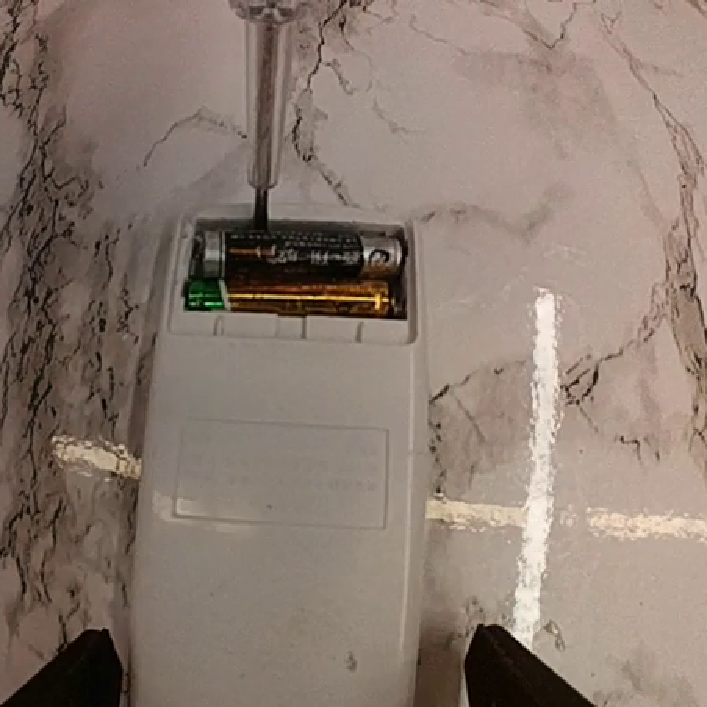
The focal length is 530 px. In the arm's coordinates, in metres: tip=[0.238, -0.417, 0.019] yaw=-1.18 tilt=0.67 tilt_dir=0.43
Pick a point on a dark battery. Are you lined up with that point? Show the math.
Dark battery: pixel (236, 254)
Spot straight below the gripper: (292, 660)
Error right in the image ≈ -0.009 m
Error up in the image ≈ 0.081 m
Image right, in the arm's axes = (cos(yaw), sin(yaw)) = (cos(-1.18), sin(-1.18)) = (0.381, -0.925)
Image up, in the arm's axes = (-sin(yaw), cos(yaw)) = (0.925, 0.381)
Move = error right × image right + error up × image up = -0.009 × (0.381, -0.925) + 0.081 × (0.925, 0.381) = (0.071, 0.039) m
Target = tip + move = (0.238, -0.417) + (0.071, 0.039) = (0.309, -0.378) m
Distance to move = √(0.071² + 0.039²) = 0.081 m
Lined up (within 0.02 m)? 0.081 ≥ 0.02, so no
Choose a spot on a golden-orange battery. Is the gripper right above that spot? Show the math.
Golden-orange battery: pixel (240, 296)
Spot straight below the gripper: (292, 660)
Error right in the image ≈ -0.008 m
Error up in the image ≈ 0.072 m
Image right, in the arm's axes = (cos(yaw), sin(yaw)) = (cos(-1.18), sin(-1.18)) = (0.381, -0.925)
Image up, in the arm's axes = (-sin(yaw), cos(yaw)) = (0.925, 0.381)
Move = error right × image right + error up × image up = -0.008 × (0.381, -0.925) + 0.072 × (0.925, 0.381) = (0.064, 0.035) m
Target = tip + move = (0.238, -0.417) + (0.064, 0.035) = (0.302, -0.382) m
Distance to move = √(0.064² + 0.035²) = 0.073 m
Lined up (within 0.02 m)? 0.073 ≥ 0.02, so no
